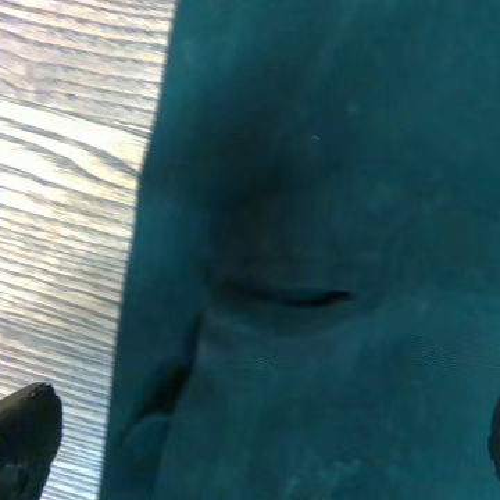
Query: Where does the garment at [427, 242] lie vertically with respect to the gripper's line of approach, according to the wrist camera?
Result: Up 12 mm.
Query: In which direction and by how much should the end effector translate sideways to align with the garment?
Result: Right 47 mm.
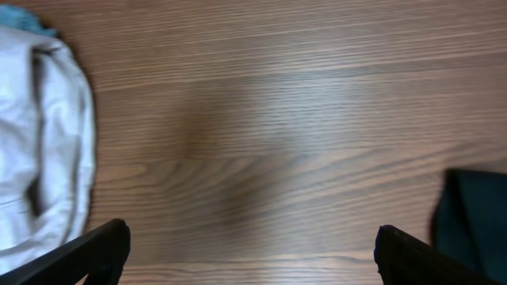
Query: In which direction and by how much should the end effector translate sideways to align with the cloth at [46, 110]?
Result: Left 209 mm.
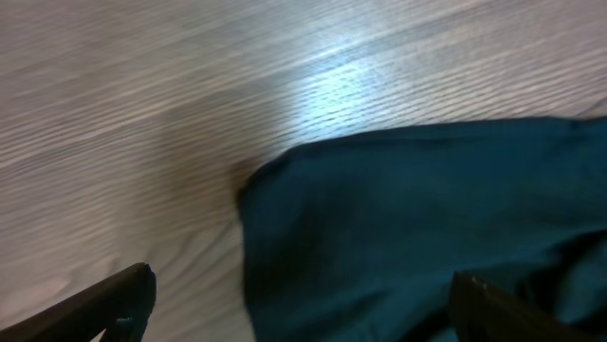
Query: In which direction and by how much should the end effector translate sideways to align with the garment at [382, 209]?
Result: Right 61 mm.
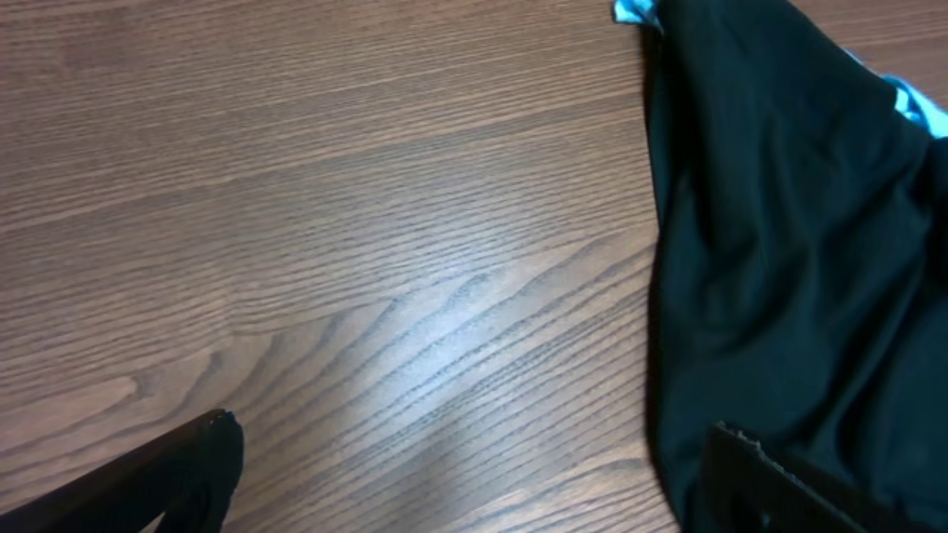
Query: In which direction and by how much should the end effector translate sideways to align with the cloth at [797, 326]?
Result: Right 209 mm.
